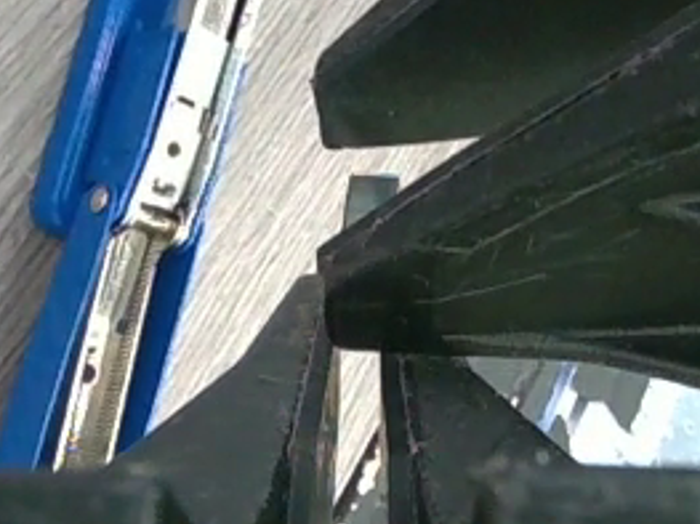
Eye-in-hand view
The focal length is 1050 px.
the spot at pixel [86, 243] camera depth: 21.8 cm
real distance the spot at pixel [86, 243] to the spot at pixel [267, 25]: 8.9 cm
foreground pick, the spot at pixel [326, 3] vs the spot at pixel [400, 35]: the spot at pixel [400, 35]
